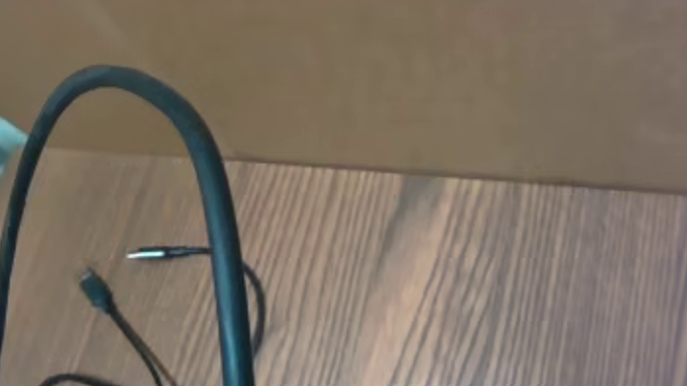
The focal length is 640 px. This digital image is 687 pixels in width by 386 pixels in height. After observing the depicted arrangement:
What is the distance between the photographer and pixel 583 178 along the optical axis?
382 millimetres

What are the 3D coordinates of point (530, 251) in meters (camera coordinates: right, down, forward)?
(0.106, 0.034, 0.384)

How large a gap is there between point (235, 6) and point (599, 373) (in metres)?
0.263

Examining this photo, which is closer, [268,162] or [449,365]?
[449,365]

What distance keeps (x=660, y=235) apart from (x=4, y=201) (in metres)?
0.507

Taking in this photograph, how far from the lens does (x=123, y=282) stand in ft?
1.517

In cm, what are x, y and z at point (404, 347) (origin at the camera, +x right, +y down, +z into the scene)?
(3.5, 9.1, 37.9)

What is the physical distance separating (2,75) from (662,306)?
44.7cm

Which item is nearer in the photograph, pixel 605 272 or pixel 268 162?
pixel 605 272

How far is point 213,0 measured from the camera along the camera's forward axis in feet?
1.016

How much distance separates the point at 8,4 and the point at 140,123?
0.128m

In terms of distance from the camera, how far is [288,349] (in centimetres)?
40.0

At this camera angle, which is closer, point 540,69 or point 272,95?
point 540,69

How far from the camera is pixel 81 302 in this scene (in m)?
0.466

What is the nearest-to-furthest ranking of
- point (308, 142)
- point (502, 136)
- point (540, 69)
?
point (540, 69), point (502, 136), point (308, 142)

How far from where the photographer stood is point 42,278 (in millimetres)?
489

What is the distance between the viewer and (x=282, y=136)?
16.71 inches

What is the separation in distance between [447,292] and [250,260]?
13.5cm

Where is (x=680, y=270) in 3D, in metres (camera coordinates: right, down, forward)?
(0.175, 0.042, 0.357)

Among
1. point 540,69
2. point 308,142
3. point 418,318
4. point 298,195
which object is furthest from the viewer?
point 298,195

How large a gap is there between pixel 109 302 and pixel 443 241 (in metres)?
0.247

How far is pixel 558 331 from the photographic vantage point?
360 millimetres

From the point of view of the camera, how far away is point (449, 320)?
37.9cm
